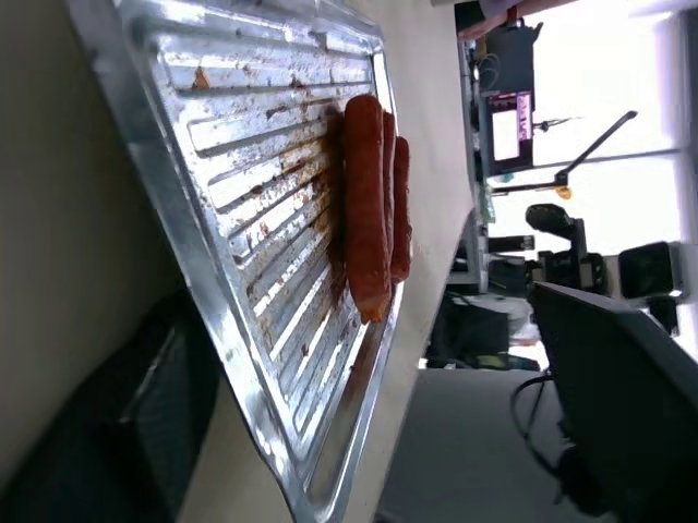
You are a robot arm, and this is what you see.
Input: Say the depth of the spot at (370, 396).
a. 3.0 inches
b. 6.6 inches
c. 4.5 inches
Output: b. 6.6 inches
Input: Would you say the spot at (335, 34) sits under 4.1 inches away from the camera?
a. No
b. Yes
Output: a. No
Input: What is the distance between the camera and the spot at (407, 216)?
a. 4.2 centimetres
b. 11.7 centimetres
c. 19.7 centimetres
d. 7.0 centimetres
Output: c. 19.7 centimetres
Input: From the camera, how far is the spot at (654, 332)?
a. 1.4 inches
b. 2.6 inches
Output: b. 2.6 inches
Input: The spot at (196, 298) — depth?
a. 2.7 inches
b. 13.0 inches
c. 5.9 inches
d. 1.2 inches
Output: a. 2.7 inches
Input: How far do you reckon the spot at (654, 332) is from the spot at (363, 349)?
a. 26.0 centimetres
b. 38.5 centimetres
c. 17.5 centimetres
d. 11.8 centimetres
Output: d. 11.8 centimetres
